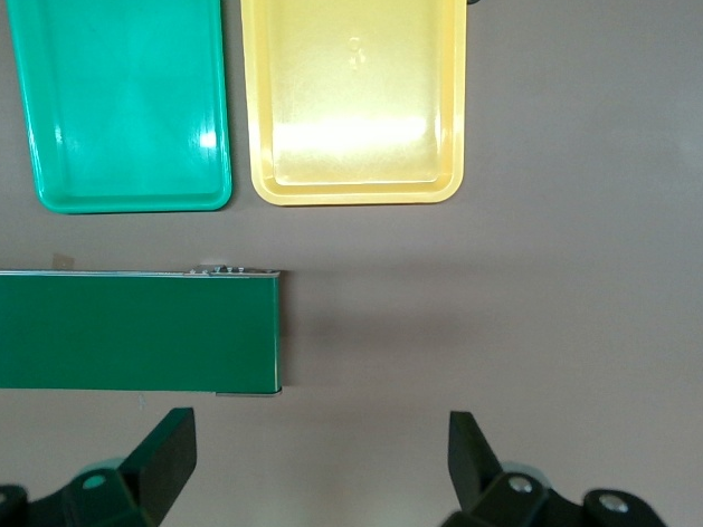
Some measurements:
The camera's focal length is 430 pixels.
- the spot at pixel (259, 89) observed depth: 53.1 centimetres.
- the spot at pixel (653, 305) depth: 58.5 centimetres.
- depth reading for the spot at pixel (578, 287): 58.3 centimetres.
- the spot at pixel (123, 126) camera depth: 55.9 centimetres.
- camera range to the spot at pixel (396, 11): 52.6 centimetres.
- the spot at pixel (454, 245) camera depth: 57.5 centimetres.
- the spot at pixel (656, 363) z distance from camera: 59.9 centimetres.
